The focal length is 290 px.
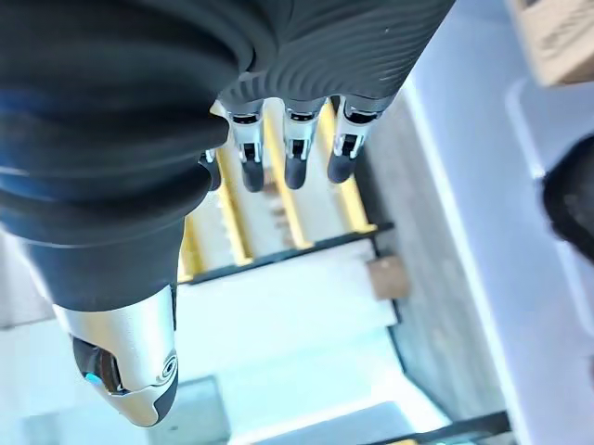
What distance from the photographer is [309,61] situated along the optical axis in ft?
0.231

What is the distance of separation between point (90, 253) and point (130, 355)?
0.035 metres

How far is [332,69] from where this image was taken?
0.247 feet

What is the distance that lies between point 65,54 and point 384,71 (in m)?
0.073

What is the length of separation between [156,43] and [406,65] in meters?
0.065

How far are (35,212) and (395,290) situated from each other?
1502 mm

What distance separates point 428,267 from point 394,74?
1186 mm

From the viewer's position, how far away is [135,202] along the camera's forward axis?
0.186ft

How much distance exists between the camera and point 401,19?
6.2cm

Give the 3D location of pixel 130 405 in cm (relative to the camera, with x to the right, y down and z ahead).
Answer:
(-4.6, 5.1, 8.9)

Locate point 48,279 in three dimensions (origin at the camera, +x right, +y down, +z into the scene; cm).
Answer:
(-5.1, 0.9, 6.3)

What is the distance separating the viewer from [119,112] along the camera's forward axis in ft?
0.152

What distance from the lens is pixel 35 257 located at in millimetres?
59

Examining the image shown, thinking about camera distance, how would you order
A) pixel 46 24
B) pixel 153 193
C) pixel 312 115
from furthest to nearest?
pixel 312 115 > pixel 153 193 > pixel 46 24

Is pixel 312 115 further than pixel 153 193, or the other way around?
pixel 312 115

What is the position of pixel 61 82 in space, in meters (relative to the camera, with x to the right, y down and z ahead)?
(-0.031, -0.022, 0.041)

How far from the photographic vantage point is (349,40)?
0.214 feet

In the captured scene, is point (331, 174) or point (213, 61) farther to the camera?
point (331, 174)

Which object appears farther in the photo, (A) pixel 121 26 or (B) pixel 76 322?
(B) pixel 76 322

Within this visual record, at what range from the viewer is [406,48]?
0.071 meters

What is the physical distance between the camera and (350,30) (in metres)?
0.063

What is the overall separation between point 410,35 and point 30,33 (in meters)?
0.071

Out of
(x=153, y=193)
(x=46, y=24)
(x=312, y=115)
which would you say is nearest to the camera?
(x=46, y=24)
